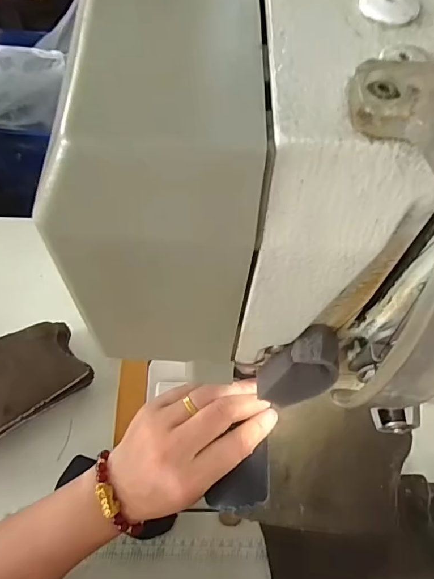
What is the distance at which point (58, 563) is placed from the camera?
0.999 feet

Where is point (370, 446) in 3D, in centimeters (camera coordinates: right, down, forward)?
(12.5, 13.1, 33.3)

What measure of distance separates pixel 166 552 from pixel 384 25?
0.447 metres

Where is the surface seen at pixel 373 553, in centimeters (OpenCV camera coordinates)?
(14.9, 25.4, 37.6)

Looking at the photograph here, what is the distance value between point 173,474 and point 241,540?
0.730ft

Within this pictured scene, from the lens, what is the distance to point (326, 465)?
1.003ft

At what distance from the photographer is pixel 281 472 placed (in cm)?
29.3

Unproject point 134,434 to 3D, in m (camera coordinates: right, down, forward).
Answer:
(-0.057, 0.104, 0.286)

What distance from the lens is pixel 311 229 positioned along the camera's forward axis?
12.0 cm

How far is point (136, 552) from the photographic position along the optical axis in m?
0.401

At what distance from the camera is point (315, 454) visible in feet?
0.996

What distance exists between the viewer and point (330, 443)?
30.8 cm

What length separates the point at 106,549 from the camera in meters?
0.400

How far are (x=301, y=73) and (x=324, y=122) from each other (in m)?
0.018

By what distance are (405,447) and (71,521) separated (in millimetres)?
287

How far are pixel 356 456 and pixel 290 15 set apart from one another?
295 mm

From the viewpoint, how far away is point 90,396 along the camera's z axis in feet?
1.644
